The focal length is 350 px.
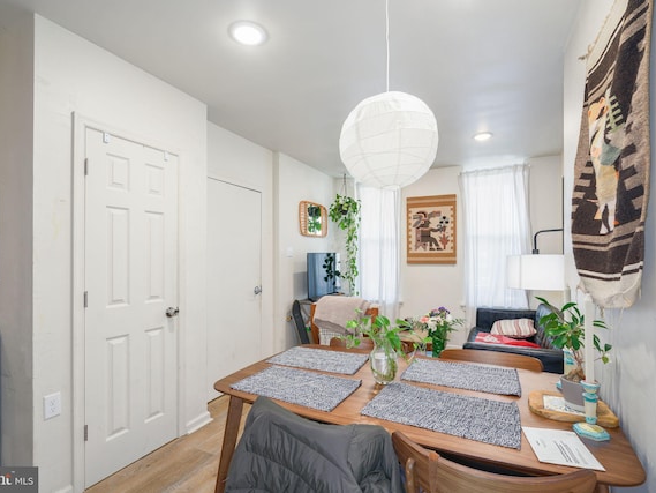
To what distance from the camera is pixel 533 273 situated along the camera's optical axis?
8.49 feet

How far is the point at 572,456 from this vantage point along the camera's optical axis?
1.00 m

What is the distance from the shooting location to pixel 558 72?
2350 mm

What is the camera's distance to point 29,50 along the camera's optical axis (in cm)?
180

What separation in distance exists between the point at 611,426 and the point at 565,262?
1152 mm

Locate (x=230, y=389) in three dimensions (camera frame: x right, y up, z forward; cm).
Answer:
(-42, -61, 152)

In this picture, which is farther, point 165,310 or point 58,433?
point 165,310

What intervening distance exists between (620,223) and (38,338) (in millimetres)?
2498

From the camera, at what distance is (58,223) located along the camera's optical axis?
1.87 meters

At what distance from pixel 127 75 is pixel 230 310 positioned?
2.12m

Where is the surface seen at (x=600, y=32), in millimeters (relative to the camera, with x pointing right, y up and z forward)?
(1009, 791, 1317)

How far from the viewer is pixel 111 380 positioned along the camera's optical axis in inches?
83.3

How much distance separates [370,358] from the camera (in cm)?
158

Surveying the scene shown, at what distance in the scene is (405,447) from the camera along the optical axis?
997 mm

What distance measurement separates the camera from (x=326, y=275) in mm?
4687

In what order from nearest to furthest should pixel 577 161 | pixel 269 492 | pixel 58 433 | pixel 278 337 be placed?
pixel 269 492
pixel 577 161
pixel 58 433
pixel 278 337

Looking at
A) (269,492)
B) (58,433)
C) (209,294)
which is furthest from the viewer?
(209,294)

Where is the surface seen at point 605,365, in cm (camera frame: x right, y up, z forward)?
(111, -47, 141)

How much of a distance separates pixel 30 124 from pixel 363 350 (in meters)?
2.17

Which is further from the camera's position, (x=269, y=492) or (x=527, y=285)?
(x=527, y=285)

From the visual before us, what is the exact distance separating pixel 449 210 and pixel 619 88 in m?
3.87

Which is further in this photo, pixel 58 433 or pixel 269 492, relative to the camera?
pixel 58 433

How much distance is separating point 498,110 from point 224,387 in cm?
295
